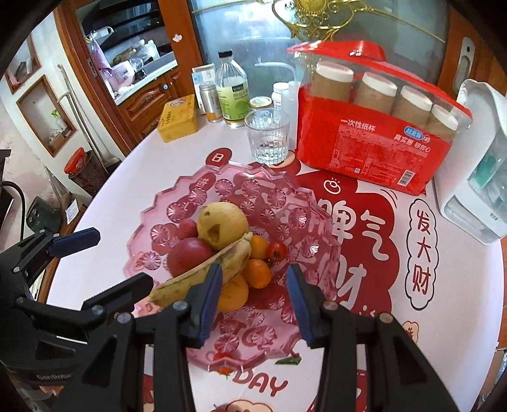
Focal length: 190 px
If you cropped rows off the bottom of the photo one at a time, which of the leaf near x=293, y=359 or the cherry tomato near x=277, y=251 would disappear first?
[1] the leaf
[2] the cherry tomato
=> 1
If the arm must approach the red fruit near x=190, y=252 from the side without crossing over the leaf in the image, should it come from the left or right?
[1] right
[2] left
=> 2
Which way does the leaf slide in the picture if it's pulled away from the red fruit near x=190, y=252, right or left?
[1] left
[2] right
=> 2
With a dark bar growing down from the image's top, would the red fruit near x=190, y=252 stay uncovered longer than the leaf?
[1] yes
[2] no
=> 2
